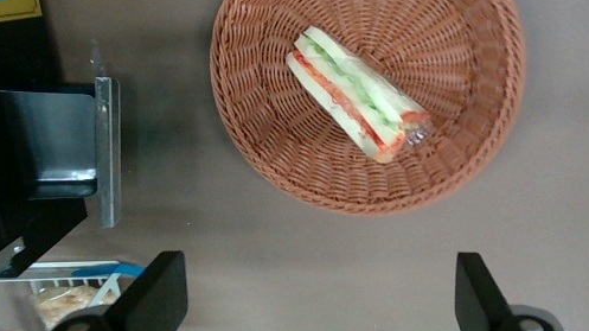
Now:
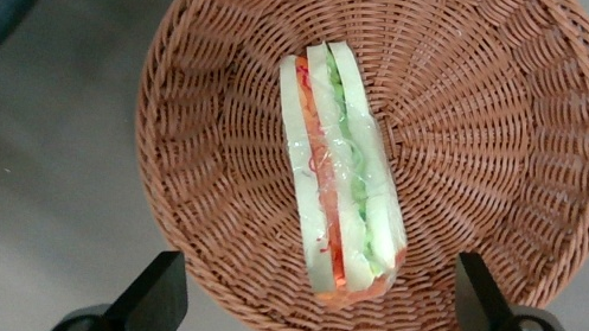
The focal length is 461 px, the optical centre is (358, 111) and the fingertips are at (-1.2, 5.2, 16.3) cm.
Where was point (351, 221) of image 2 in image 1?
[369, 113]
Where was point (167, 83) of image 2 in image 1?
[237, 113]
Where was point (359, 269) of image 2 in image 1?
[386, 133]
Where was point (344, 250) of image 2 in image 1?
[374, 130]
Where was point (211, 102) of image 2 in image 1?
[266, 108]
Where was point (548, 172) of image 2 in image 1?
[485, 54]
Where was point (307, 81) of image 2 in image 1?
[305, 61]
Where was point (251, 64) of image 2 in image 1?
[272, 73]
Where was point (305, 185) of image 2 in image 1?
[337, 113]
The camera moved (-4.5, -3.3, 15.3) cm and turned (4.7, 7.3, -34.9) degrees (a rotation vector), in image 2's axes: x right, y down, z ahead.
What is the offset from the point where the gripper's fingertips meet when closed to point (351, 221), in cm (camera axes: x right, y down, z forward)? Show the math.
In image 1: (369, 113)
Lens distortion: small
With the camera's turn undone = (369, 113) rotated by (-4.7, -7.3, 34.9) degrees = (299, 137)
Disparity in y = 137 − 221 = -84 px
Pixels from centre = 137 − 111 = 26 px
Depth = (focal length × move down − pixels from centre × move ahead) ÷ disparity = (461 × (-3.3) − 26 × 15.3) ÷ (-84) = (-1521.3 − 397.8) ÷ (-84) = -1919.1 ÷ (-84) = 22.8 cm
Right of the camera = (x − centre x) × depth ÷ focal length = (351 − 358) × 22.8 ÷ 461 = -0.3 cm
Down from the camera = (y − centre y) × depth ÷ focal length = (221 − 111) × 22.8 ÷ 461 = 5.4 cm
From the fingertips = (right, down, depth) − fingertips = (-0.3, 5.4, 22.8) − (-1.2, 5.2, 16.3) = (0.9, 0.2, 6.5) cm
Is that point where the fingertips would close? no
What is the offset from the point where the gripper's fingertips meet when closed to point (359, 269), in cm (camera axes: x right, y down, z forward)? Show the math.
In image 1: (386, 133)
Lens distortion: small
With the camera's turn undone = (386, 133) rotated by (-4.7, -7.3, 34.9) degrees = (302, 164)
Disparity in y = 164 − 269 = -105 px
Pixels from centre = 164 − 111 = 53 px
Depth = (focal length × move down − pixels from centre × move ahead) ÷ disparity = (461 × (-3.3) − 53 × 15.3) ÷ (-105) = (-1521.3 − 810.9) ÷ (-105) = -2332.2 ÷ (-105) = 22.2 cm
Right of the camera = (x − centre x) × depth ÷ focal length = (359 − 358) × 22.2 ÷ 461 = 0.0 cm
Down from the camera = (y − centre y) × depth ÷ focal length = (269 − 111) × 22.2 ÷ 461 = 7.6 cm
From the fingertips = (right, down, depth) − fingertips = (0.0, 7.6, 22.2) − (-1.2, 5.2, 16.3) = (1.2, 2.4, 5.9) cm
Is that point where the fingertips would close? no
